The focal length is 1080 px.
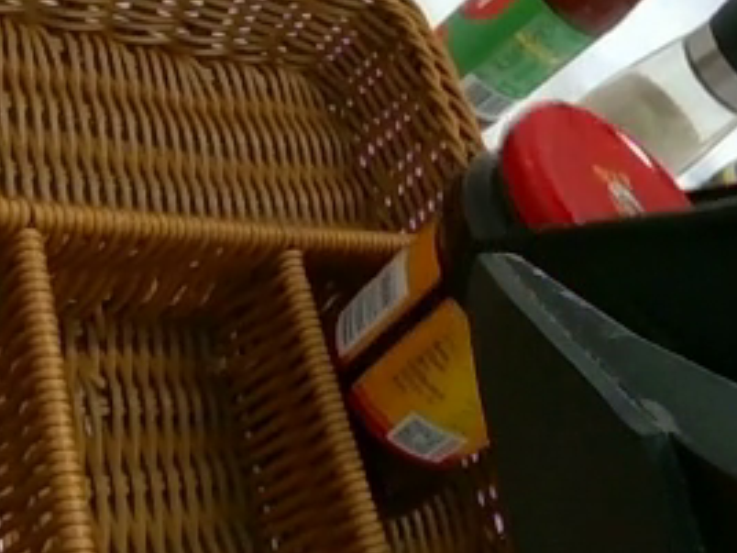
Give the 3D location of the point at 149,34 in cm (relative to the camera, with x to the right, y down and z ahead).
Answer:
(-8.1, -9.0, 38.6)

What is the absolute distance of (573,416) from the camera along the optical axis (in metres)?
0.107

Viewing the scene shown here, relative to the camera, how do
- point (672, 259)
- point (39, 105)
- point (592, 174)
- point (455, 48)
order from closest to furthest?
point (672, 259) → point (592, 174) → point (39, 105) → point (455, 48)

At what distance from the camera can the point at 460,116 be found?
406 millimetres

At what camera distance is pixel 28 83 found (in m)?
0.348

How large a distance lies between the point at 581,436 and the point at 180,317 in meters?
0.250

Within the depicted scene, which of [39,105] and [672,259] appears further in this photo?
[39,105]

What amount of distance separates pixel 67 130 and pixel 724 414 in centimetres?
29.5

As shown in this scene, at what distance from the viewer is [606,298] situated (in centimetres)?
24.4

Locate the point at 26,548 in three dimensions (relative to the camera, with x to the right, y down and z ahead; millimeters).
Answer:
(-81, 64, 253)

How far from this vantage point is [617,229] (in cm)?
23.9

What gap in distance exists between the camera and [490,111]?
0.495 meters

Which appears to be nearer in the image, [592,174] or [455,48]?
[592,174]

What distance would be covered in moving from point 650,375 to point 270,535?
236 millimetres

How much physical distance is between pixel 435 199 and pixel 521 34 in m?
0.104

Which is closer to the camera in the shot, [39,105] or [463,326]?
[463,326]

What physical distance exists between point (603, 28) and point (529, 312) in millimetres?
364

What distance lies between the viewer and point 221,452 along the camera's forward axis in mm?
333

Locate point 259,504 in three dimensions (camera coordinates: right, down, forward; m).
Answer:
(-0.033, 0.067, 0.326)

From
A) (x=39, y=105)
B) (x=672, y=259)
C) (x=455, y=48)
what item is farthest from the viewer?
(x=455, y=48)

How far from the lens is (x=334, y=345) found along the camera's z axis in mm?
325

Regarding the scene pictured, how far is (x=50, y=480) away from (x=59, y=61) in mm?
173

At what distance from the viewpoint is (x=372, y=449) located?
1.032 ft
